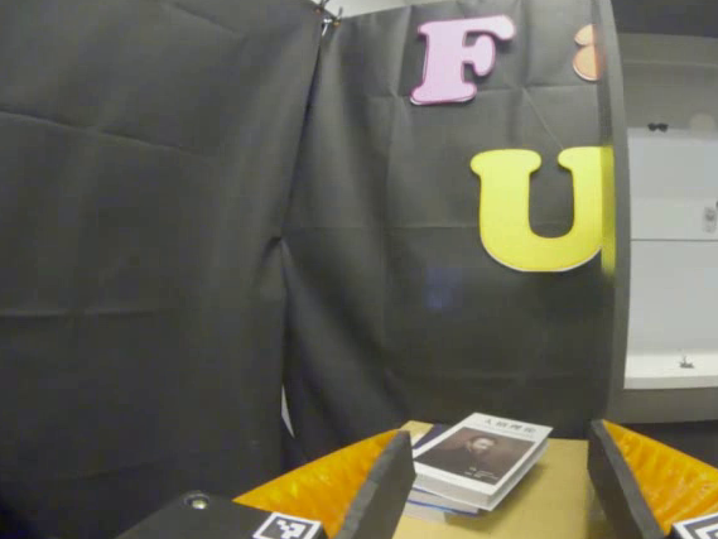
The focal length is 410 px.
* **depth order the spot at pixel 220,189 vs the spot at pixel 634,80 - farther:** The spot at pixel 220,189.
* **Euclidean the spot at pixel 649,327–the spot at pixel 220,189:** 40.5 in.
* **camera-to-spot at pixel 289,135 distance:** 47.2 in.
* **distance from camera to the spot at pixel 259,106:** 42.7 in.
